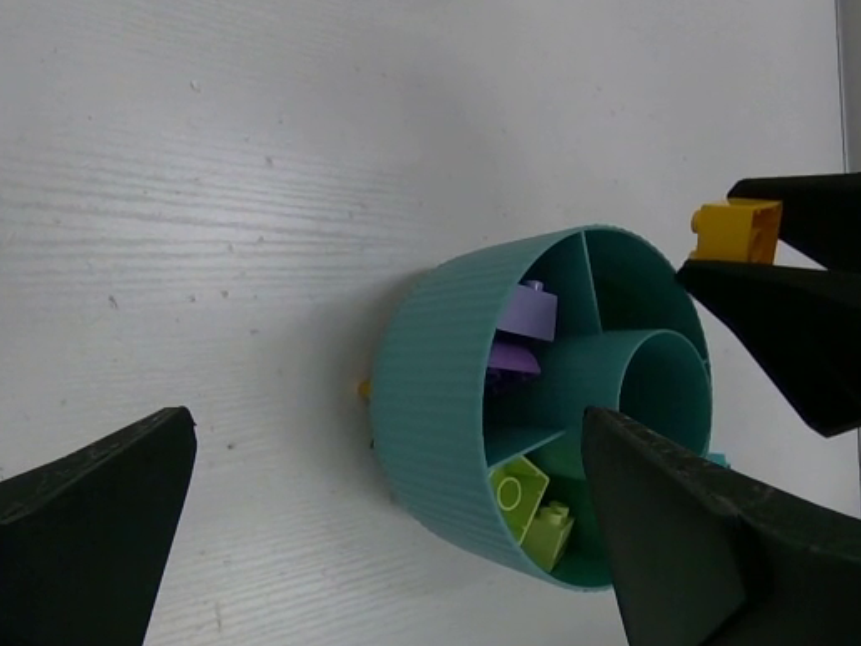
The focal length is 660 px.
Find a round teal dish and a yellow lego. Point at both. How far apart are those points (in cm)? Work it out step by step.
Round teal dish: pixel (628, 349), depth ≈ 23.8 cm
Yellow lego: pixel (735, 231), depth ≈ 23.9 cm
Difference in the image plane ≈ 5.9 cm
Depth difference = 23.9 − 23.8 = 0.1 cm
Total distance = √(difference in the image plane² + depth difference²) = √(5.9² + 0.1²) = 5.9 cm
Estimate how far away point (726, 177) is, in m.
0.504
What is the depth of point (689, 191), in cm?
47.2
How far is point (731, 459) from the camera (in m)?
0.500
